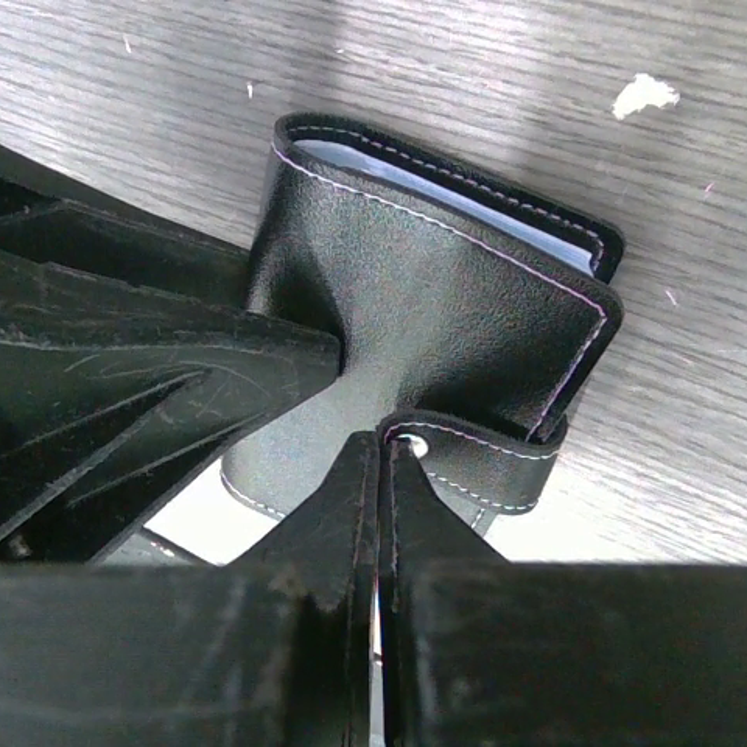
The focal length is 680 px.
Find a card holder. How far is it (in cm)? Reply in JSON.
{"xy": [425, 260], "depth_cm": 12.9}
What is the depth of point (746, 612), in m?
0.033
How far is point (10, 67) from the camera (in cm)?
17.6
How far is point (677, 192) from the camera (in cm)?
12.1
